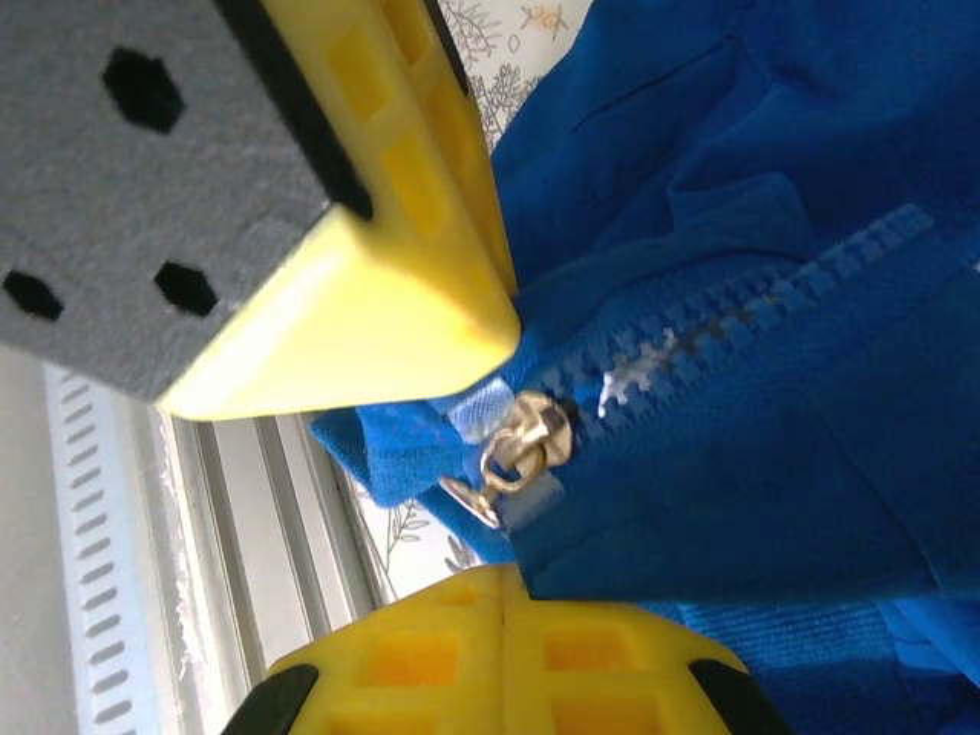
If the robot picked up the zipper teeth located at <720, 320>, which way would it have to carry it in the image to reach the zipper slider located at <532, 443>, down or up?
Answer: down
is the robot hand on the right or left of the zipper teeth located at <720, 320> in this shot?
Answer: left
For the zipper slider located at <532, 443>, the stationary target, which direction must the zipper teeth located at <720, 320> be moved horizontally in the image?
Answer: left
